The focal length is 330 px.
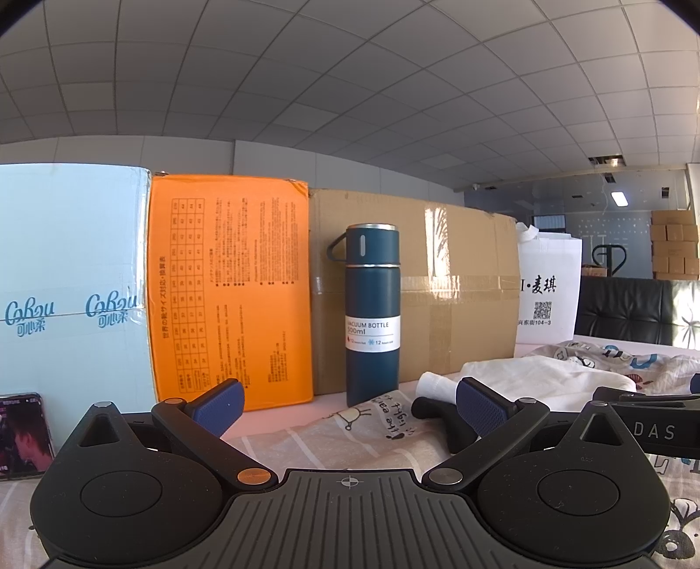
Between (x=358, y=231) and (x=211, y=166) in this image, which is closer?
(x=358, y=231)

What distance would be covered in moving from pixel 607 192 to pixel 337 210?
5923 millimetres

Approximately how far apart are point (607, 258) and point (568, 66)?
1685mm

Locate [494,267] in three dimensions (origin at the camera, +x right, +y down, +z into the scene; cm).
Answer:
(25.6, -6.1, 54.5)

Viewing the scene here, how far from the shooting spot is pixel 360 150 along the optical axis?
4.23 metres

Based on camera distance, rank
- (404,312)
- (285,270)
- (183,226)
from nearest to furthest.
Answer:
1. (183,226)
2. (285,270)
3. (404,312)

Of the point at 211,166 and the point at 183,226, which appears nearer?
the point at 183,226

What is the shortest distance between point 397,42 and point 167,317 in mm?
2542

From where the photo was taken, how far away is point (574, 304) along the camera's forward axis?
2.109 ft

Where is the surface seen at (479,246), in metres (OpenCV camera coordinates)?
(0.222, -0.095, 0.531)

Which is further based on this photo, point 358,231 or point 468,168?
point 468,168

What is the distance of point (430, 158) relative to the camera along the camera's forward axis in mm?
4433

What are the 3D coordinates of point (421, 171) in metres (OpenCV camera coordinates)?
(1.156, -2.125, 4.988)

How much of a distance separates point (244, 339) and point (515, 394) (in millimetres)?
318

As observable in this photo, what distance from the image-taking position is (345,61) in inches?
84.26

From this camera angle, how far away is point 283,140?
148.75 inches

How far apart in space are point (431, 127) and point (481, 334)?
3584mm

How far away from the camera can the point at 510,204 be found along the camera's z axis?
216.71 inches

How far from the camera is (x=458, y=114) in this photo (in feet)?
9.81

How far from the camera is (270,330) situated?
38.4 cm

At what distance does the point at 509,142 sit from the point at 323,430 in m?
4.41

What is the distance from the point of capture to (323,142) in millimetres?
3919

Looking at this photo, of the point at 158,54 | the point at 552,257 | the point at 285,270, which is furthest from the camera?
the point at 158,54
